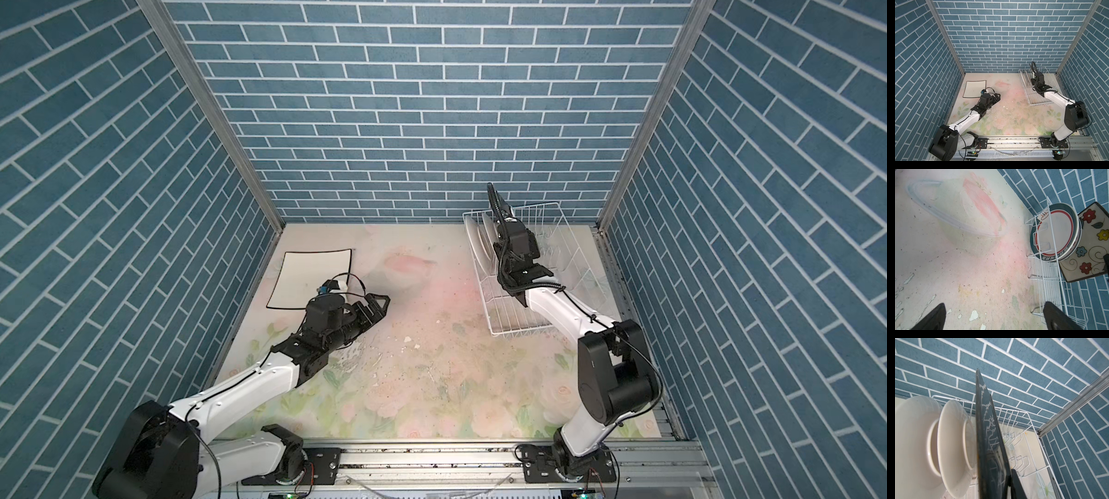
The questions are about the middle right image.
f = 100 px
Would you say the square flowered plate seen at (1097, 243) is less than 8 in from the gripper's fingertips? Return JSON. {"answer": false}
